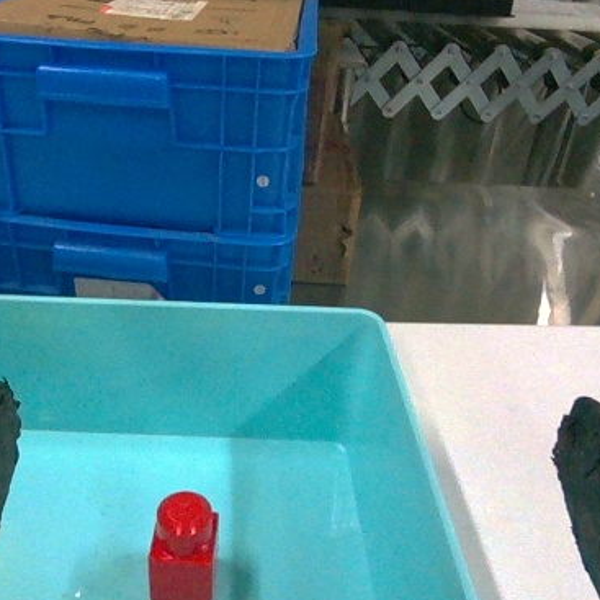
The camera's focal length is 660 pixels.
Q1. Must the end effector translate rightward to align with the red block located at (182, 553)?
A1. No.

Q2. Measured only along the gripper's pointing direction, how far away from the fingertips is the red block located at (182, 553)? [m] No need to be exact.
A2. Around 0.12 m.

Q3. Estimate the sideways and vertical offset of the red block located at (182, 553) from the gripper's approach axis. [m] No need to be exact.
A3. Left 0.03 m; down 0.20 m.

